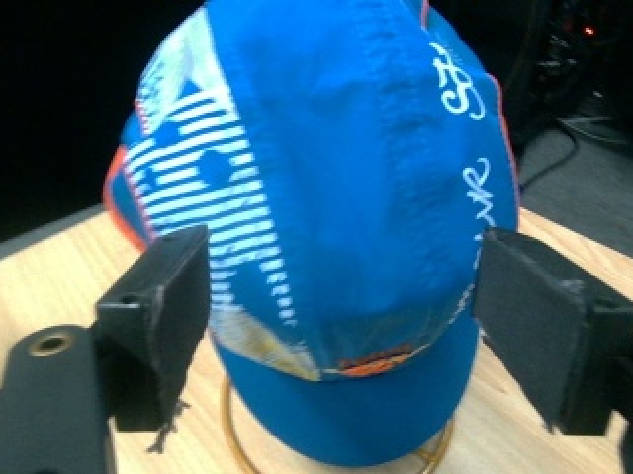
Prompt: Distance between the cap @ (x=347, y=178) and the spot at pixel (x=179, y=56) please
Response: approx. 7 centimeters

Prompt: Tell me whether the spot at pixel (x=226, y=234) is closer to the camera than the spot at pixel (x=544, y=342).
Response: no

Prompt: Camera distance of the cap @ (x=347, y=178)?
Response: approx. 13 centimeters

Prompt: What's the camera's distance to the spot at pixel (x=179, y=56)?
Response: approx. 13 centimeters

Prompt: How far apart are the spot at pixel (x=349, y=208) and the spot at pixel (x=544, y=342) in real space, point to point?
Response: approx. 7 centimeters

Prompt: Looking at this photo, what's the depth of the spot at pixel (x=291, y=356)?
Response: approx. 16 centimeters

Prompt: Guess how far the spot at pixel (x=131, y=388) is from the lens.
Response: approx. 7 centimeters

